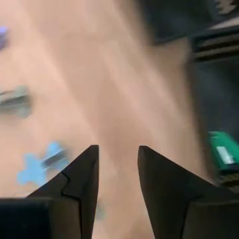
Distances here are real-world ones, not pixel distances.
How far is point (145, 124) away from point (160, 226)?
6.66 inches

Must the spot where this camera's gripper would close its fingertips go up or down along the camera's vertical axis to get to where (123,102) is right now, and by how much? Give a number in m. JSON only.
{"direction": "up", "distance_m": 0.038}

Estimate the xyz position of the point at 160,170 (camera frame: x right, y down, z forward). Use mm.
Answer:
(14, 18, 79)

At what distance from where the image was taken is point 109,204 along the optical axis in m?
0.24

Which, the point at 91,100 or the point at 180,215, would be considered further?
the point at 91,100

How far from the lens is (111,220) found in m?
0.24

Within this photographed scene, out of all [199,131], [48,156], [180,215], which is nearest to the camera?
[180,215]

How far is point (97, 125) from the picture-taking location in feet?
0.79

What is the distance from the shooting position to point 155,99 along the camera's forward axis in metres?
0.25

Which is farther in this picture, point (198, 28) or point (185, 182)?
point (198, 28)

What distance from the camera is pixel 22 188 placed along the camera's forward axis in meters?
0.23

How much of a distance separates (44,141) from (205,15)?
0.760 feet

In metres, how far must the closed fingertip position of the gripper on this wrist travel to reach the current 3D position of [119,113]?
0.14

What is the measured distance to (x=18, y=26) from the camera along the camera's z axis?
23.6 cm

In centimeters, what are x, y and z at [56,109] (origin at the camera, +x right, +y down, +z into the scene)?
(-7.1, -1.1, 23.7)

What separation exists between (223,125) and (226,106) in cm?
2.1

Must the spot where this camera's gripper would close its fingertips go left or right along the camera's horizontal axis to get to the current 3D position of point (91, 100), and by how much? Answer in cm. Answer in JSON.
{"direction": "left", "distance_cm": 3.3}

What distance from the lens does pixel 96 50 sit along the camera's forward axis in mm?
243

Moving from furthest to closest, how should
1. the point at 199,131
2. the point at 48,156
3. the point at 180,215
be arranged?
the point at 199,131, the point at 48,156, the point at 180,215

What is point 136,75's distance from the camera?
0.25 meters

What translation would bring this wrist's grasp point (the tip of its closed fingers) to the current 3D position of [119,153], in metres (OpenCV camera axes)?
(-0.002, 0.019, 0.131)

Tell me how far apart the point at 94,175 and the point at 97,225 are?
183 millimetres

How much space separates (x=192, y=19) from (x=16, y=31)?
0.20m

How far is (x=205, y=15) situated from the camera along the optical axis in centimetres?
25.2

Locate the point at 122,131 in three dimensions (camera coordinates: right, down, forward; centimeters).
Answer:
(0.3, 1.4, 24.2)

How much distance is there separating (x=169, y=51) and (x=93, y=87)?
96 mm

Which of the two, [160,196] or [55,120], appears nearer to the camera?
[160,196]
